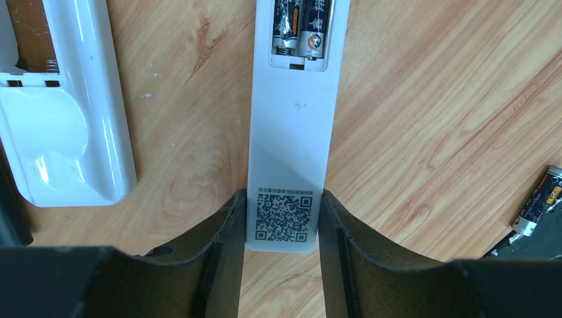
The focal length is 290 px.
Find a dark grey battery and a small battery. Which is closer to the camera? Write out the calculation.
Dark grey battery: at (319, 14), depth ≈ 10.8 cm
Small battery: at (541, 203), depth ≈ 16.0 cm
Compare the depths: 10.8 < 16.0
Answer: dark grey battery
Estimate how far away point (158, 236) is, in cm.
15.7
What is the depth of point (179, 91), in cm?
13.3
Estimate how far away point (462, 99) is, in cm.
14.5
